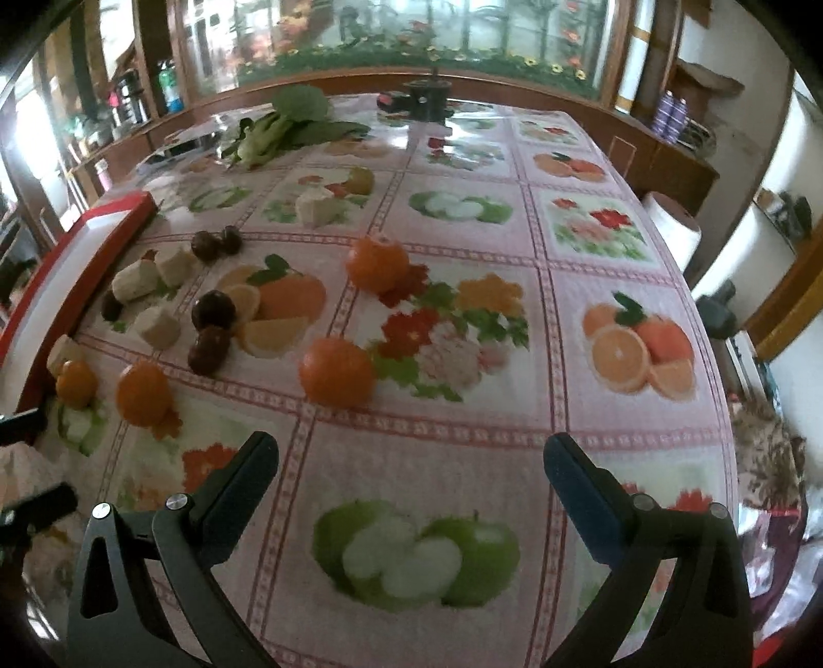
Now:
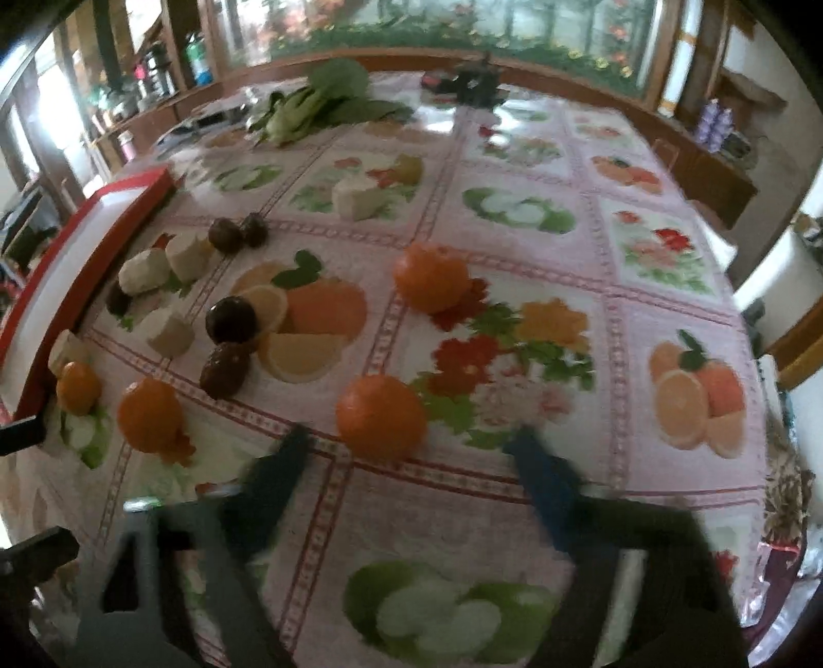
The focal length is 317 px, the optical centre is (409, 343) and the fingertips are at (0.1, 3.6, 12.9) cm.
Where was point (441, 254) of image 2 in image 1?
[382, 243]
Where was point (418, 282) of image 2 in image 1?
[365, 269]
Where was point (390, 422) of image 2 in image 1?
[344, 380]
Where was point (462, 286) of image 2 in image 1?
[404, 270]
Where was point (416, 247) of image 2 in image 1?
[362, 241]
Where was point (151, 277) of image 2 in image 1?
[142, 284]
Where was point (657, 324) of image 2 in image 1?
[591, 289]
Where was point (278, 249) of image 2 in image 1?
[251, 254]
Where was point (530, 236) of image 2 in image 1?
[469, 227]
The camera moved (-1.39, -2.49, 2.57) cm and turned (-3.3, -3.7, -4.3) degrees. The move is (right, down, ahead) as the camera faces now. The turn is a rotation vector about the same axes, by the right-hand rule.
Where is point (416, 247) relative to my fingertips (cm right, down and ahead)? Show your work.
Match in image 1: (362, 241)
Lens distortion: too large to triangulate
Estimated depth ≈ 14.3 cm
Right of the camera ≈ 0.3 cm
Down from the camera ≈ -4.5 cm
From the fingertips = (right, down, depth) - fingertips = (0.3, -4.5, 14.3) - (0.1, 3.6, 12.9) = (0.2, -8.1, 1.4) cm
Between the fingers? no
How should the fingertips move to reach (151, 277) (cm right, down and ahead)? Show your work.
Match in image 1: (142, 284)
Lens distortion: too large to triangulate
Estimated depth ≈ 15.4 cm
Right of the camera ≈ -17.0 cm
Down from the camera ≈ -4.3 cm
From the fingertips = (right, down, depth) - fingertips = (-17.0, -4.3, 15.4) - (0.1, 3.6, 12.9) = (-17.1, -7.9, 2.5) cm
Between the fingers? no
